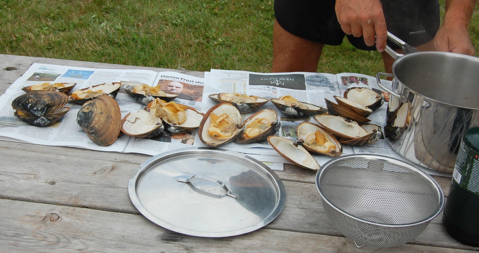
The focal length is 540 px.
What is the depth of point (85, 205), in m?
0.833
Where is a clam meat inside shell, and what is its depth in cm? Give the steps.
Pixel: (239, 100)
Endpoints: (208, 96), (266, 102)
Span in the image = √((266 - 208)² + (102 - 96)²) = 58 px
True span ≈ 12.4 cm
Distance from the camera = focal length × true span / span in the image = 540 × 12.4 / 58 = 115.4 cm
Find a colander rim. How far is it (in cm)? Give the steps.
Pixel: (387, 160)
Endpoints: (317, 172), (444, 200)
Span in the image = √((444 - 317)² + (200 - 172)²) = 130 px
True span ≈ 19.9 cm
Distance from the camera = focal length × true span / span in the image = 540 × 19.9 / 130 = 82.7 cm
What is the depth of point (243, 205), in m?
0.840
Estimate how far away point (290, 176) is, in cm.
94.0
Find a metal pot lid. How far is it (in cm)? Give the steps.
Pixel: (207, 192)
Endpoints: (129, 186), (284, 198)
Span in the image = √((284 - 129)² + (198 - 186)²) = 155 px
True span ≈ 24.8 cm
Distance from the camera = focal length × true span / span in the image = 540 × 24.8 / 155 = 86.4 cm
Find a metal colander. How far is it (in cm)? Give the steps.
Pixel: (378, 198)
Endpoints: (316, 185), (440, 211)
Span in the image = √((440 - 316)² + (211 - 185)²) = 127 px
True span ≈ 19.6 cm
Distance from the camera = focal length × true span / span in the image = 540 × 19.6 / 127 = 83.3 cm
